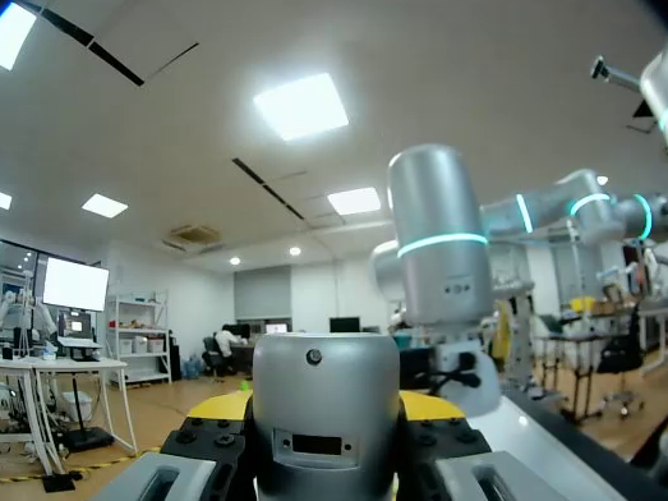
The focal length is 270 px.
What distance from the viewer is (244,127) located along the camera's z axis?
210.4 centimetres

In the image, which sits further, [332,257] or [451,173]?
[332,257]

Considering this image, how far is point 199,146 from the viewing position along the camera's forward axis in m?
2.217

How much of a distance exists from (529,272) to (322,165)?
4459mm

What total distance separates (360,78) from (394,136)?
768 millimetres

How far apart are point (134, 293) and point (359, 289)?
422.1 centimetres

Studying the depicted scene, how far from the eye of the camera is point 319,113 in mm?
1947

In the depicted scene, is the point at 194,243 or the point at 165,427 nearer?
the point at 165,427

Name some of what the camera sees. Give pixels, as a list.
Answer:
- probe (325, 474)

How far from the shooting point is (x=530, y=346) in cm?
175.5

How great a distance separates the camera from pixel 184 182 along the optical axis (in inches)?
106.16

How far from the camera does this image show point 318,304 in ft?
17.010

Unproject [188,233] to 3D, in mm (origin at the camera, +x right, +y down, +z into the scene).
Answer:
(-2397, -332, 4022)

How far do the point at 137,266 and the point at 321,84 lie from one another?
4452 mm

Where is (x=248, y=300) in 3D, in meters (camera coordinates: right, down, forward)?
(-1.846, 1.067, 5.564)

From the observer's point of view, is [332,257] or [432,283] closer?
[432,283]

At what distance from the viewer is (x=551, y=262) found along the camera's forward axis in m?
4.122

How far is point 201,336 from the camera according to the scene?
192.60 inches
